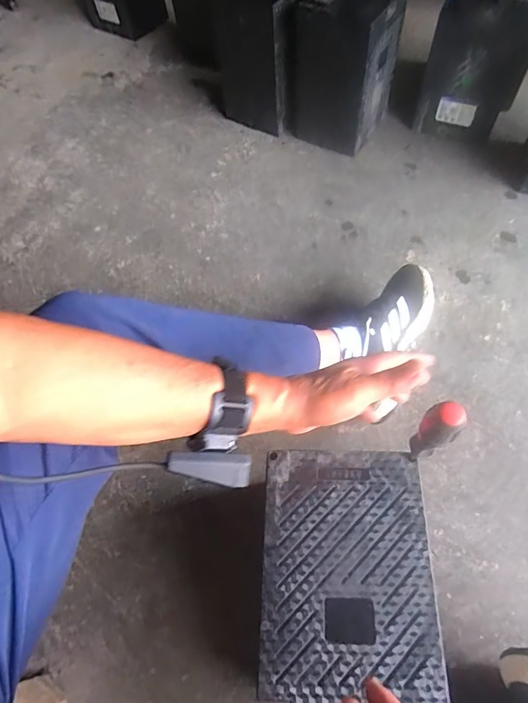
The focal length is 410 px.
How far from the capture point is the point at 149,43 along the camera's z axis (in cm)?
121.4

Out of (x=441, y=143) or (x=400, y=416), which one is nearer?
(x=400, y=416)

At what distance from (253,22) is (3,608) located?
107.8 centimetres

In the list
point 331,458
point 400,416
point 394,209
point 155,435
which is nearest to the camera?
point 155,435

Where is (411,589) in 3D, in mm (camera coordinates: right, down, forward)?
(150, 242, 405)

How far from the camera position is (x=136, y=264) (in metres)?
0.856

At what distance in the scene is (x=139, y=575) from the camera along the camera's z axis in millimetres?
575

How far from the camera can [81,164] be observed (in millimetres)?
1010

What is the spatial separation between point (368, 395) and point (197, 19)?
122.4cm

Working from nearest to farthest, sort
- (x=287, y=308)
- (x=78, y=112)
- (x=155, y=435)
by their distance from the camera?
(x=155, y=435) → (x=287, y=308) → (x=78, y=112)

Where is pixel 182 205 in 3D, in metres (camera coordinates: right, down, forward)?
(-0.175, -0.316, 0.924)

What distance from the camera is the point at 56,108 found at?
3.773ft

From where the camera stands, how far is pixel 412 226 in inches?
33.03

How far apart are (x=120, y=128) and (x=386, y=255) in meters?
0.746

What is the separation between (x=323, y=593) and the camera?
0.410m

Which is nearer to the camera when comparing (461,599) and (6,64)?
(461,599)

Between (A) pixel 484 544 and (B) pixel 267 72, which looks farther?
(B) pixel 267 72

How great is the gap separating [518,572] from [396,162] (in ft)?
2.664

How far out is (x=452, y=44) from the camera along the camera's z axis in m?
0.841

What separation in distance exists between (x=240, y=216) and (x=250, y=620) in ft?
2.434

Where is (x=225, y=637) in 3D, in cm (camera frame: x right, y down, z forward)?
(-4.8, 36.9, 52.3)

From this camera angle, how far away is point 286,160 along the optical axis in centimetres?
96.4

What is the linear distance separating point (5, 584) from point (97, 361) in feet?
0.832
